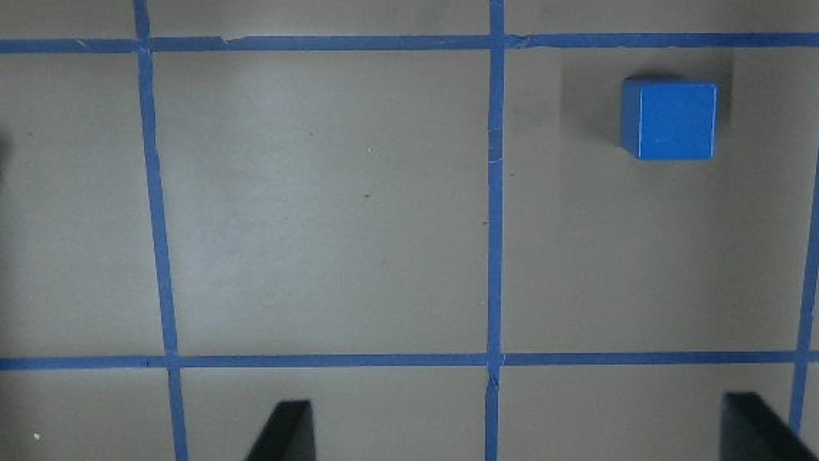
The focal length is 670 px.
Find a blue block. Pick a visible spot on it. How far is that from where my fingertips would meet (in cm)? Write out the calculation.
Where the fingertips would meet: pixel (513, 413), depth ≈ 16.0 cm
Blue block: pixel (667, 113), depth ≈ 42.5 cm
Forward = object depth − fingertip depth = 42.5 − 16.0 = 26.5 cm
Right of the fingertips ≈ 11.8 cm
Down from the fingertips ≈ -9.5 cm
Straight-line distance = √(forward² + right² + down²) = √(26.5² + 11.8² + (-9.5)²) = 30.5 cm
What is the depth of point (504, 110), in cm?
47.4
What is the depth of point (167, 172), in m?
0.480
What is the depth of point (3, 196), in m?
0.482
